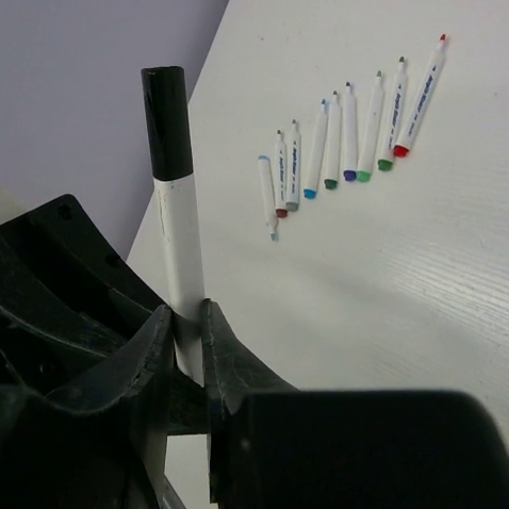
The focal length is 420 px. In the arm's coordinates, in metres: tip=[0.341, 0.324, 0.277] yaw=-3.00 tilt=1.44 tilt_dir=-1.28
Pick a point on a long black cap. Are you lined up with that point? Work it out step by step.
Long black cap: pixel (165, 122)
Spot straight below the gripper: (464, 391)
Error right in the image ≈ 0.038 m (measured in the arm's xy plane; from this camera angle, the point appears left of the landing spot)
Error up in the image ≈ 0.036 m
Image right, in the arm's axes = (cos(yaw), sin(yaw)) = (cos(-3.00), sin(-3.00)) = (-0.990, -0.141)
Image up, in the arm's axes = (-sin(yaw), cos(yaw)) = (0.141, -0.990)
Move = error right × image right + error up × image up = 0.038 × (-0.990, -0.141) + 0.036 × (0.141, -0.990) = (-0.033, -0.041) m
New position = tip + move = (0.341, 0.324) + (-0.033, -0.041) = (0.308, 0.283) m
Distance to move = √((-0.033)² + (-0.041)²) = 0.053 m
Lined up (within 0.02 m)? 0.053 ≥ 0.02, so no
